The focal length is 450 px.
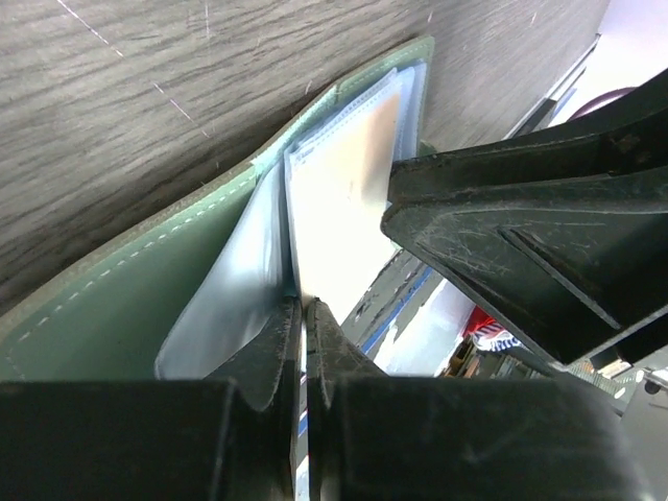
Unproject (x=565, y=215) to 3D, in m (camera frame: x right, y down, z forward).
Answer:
(0.068, -0.010, 0.136)

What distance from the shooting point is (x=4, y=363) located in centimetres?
7.3

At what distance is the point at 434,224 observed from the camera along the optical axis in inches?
5.56

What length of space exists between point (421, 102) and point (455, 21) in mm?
37

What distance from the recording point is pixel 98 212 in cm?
7.9

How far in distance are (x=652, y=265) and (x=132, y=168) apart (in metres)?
0.148

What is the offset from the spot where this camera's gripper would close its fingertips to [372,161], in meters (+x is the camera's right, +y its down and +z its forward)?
(0.024, -0.049, 0.007)

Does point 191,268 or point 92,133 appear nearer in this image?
point 92,133

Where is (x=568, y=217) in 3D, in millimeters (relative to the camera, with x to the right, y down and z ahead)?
(69, -10, 137)

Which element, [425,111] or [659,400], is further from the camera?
[659,400]

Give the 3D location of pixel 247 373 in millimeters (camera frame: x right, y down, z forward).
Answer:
(-16, 23, 84)

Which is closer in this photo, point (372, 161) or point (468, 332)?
point (372, 161)

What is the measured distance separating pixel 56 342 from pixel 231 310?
0.047 m

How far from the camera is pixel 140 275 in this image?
9.0 cm

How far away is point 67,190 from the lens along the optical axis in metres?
0.072

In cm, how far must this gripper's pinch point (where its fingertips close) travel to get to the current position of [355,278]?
4.9

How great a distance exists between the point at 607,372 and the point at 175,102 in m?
0.158

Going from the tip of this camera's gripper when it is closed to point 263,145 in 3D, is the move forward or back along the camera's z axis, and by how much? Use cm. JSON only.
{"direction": "back", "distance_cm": 3.9}

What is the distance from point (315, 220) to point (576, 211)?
0.247 ft

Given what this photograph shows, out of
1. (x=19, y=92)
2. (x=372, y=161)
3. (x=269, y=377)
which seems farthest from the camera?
(x=372, y=161)

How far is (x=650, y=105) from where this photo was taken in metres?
0.154

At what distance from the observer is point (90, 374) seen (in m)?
0.089

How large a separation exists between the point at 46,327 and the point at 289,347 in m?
0.048

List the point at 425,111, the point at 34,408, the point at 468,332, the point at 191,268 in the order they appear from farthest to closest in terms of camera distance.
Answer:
the point at 468,332 → the point at 425,111 → the point at 191,268 → the point at 34,408

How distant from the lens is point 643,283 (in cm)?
14.2

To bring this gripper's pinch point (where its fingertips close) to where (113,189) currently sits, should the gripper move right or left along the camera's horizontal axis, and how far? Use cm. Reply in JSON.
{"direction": "left", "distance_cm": 2.9}

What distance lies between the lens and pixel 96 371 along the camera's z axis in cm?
9.0
